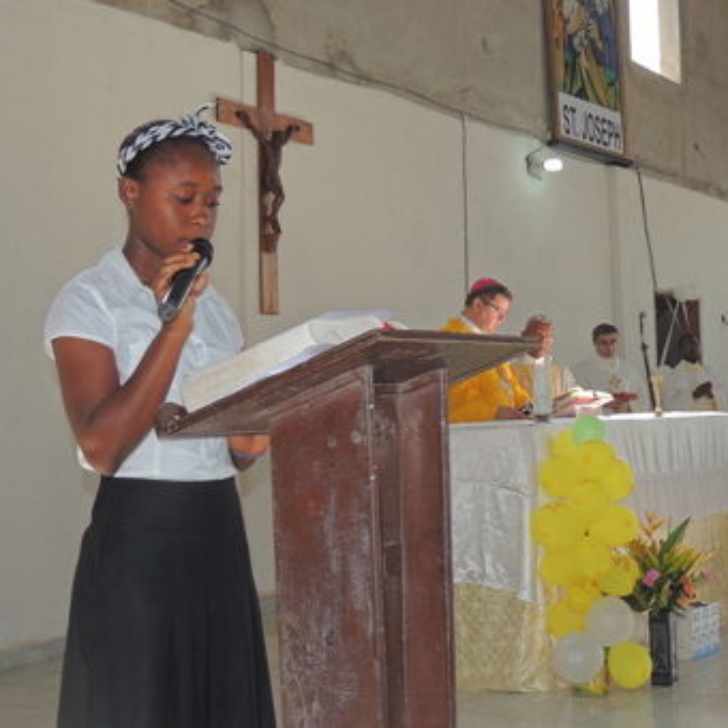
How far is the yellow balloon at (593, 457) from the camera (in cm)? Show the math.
Edge pixels: (574, 456), (617, 456)
Actual size ≈ 15.5 cm
Size in the image = 617 - 574 = 43 px
Focal length ≈ 1190 px
Depth = focal length × actual size / size in the image = 1190 × 15.5 / 43 = 429.0 cm
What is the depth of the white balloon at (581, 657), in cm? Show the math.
Edge pixels: (578, 631), (578, 684)
Actual size ≈ 19.3 cm
Size in the image = 684 - 631 = 53 px
Depth = focal length × actual size / size in the image = 1190 × 19.3 / 53 = 433.3 cm
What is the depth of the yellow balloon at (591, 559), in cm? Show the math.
Edge pixels: (591, 535), (591, 579)
Actual size ≈ 15.7 cm
Size in the image = 579 - 535 = 44 px
Depth = focal length × actual size / size in the image = 1190 × 15.7 / 44 = 424.6 cm
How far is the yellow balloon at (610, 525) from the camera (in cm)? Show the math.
Edge pixels: (600, 541), (631, 511)
Actual size ≈ 15.7 cm
Size in the image = √((631 - 600)² + (541 - 511)²) = 43 px
Depth = focal length × actual size / size in the image = 1190 × 15.7 / 43 = 434.5 cm
